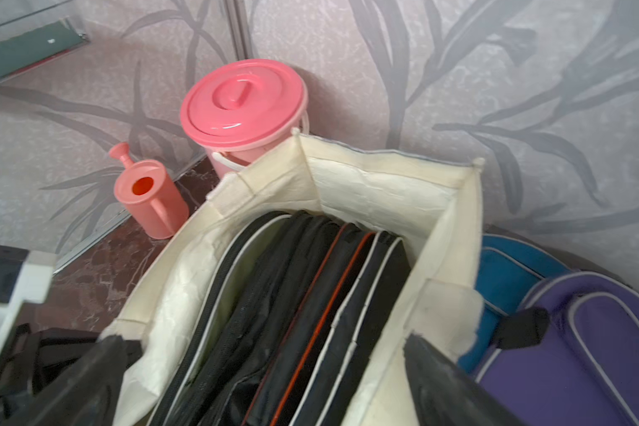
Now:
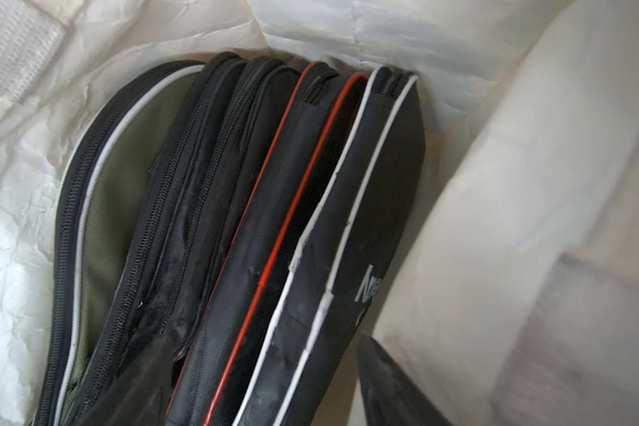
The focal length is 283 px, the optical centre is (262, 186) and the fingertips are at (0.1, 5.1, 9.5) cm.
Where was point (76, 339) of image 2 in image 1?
[201, 348]
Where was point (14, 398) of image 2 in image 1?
[158, 375]
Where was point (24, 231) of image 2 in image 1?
[193, 277]
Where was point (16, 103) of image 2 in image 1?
[223, 218]
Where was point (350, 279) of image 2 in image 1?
[367, 336]
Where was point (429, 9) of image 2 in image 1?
[398, 208]
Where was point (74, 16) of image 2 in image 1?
[258, 192]
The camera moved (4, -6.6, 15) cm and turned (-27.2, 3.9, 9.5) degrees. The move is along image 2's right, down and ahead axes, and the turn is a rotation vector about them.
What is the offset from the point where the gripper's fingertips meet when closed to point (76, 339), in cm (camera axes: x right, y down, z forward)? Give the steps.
Match in image 1: (201, 348)
Lens distortion: small
Without the rotation = (201, 348) rotated by (27.2, -3.9, -9.5) degrees = (204, 208)
Parallax in y = 208 − 339 = -131 px
Pixels from centre = 208 − 186 = 22 px
Depth = (focal length × move down − pixels from centre × move ahead) / parallax = (283 × (-6.6) − 22 × 15) / (-131) = (-1867.8 − 330) / (-131) = -2197.8 / (-131) = 16.8 cm
Right of the camera ≈ -11.0 cm
Down from the camera ≈ 8.5 cm
From the fingertips = (right, down, depth) − fingertips = (-11.0, 8.5, 16.8) − (0.1, 5.1, 9.5) = (-11.1, 3.4, 7.3) cm
Would the fingertips close on that exact spot? no
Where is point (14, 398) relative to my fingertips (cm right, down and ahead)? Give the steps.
Match in image 1: (158, 375)
Lens distortion: small
Without the rotation = (158, 375) rotated by (27.2, -3.9, -9.5) degrees = (174, 234)
Parallax in y = 234 − 398 = -164 px
Pixels from centre = 234 − 186 = 48 px
Depth = (focal length × move down − pixels from centre × move ahead) / parallax = (283 × (-6.6) − 48 × 15) / (-164) = (-1867.8 − 720) / (-164) = -2587.8 / (-164) = 15.8 cm
Right of the camera ≈ -13.9 cm
Down from the camera ≈ 11.1 cm
From the fingertips = (right, down, depth) − fingertips = (-13.9, 11.1, 15.8) − (0.1, 5.1, 9.5) = (-14.0, 6.0, 6.3) cm
Would the fingertips close on that exact spot? no
